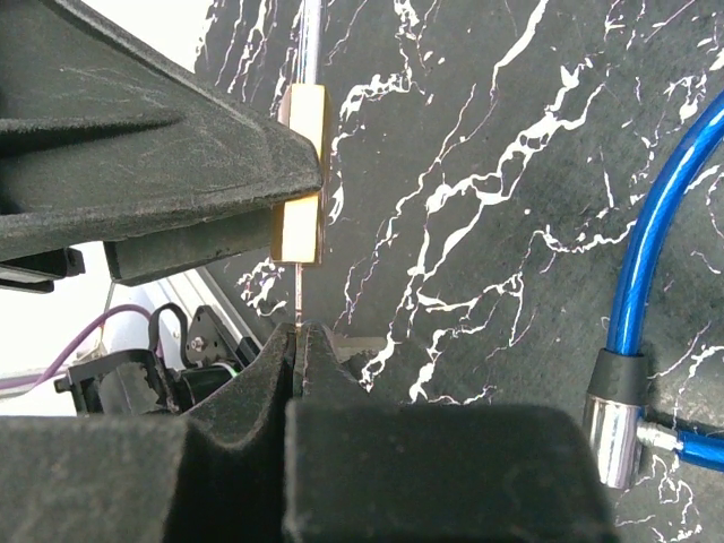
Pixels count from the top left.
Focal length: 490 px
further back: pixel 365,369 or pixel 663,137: pixel 365,369
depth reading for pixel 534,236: 27 centimeters
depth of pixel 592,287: 25 centimeters
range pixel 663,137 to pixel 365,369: 22 centimeters
